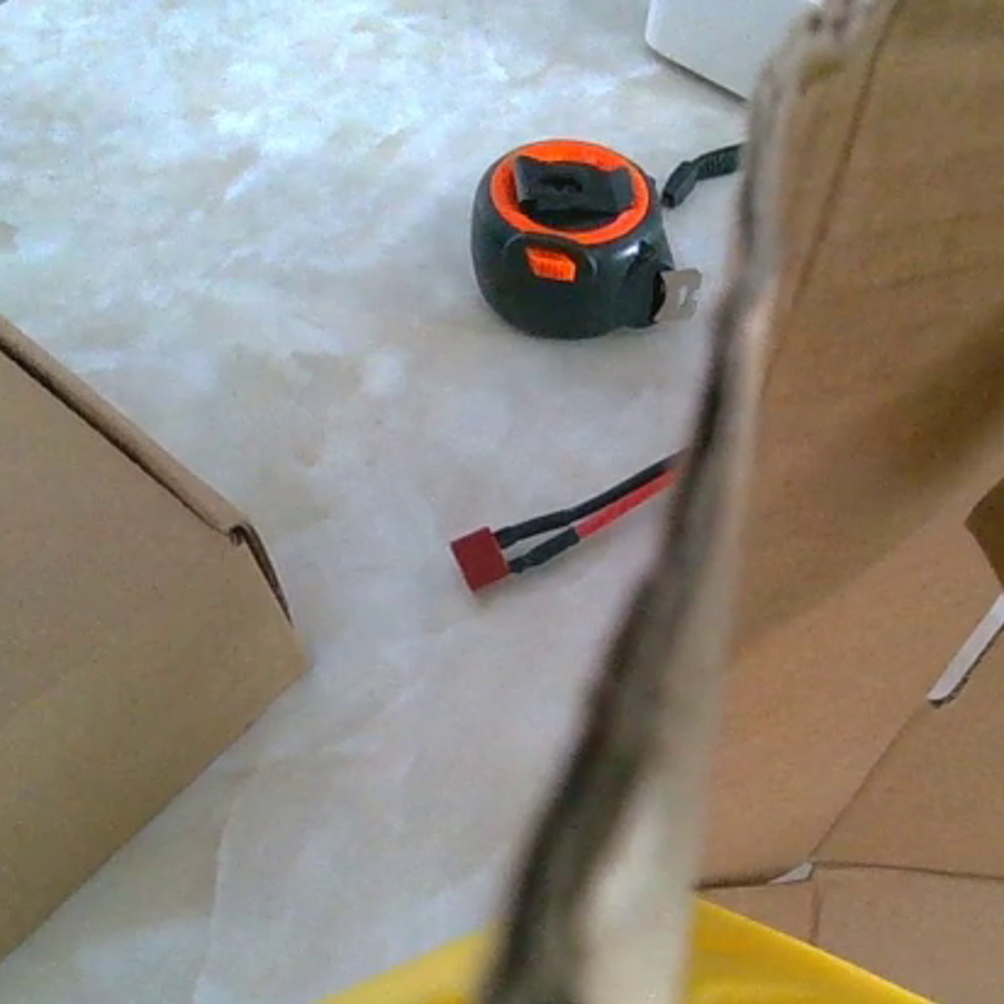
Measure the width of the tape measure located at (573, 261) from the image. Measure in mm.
53 millimetres
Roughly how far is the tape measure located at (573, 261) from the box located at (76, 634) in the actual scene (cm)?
15.5 centimetres
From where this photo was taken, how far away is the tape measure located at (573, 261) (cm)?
25.7 centimetres
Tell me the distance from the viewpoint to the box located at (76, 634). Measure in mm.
170 millimetres
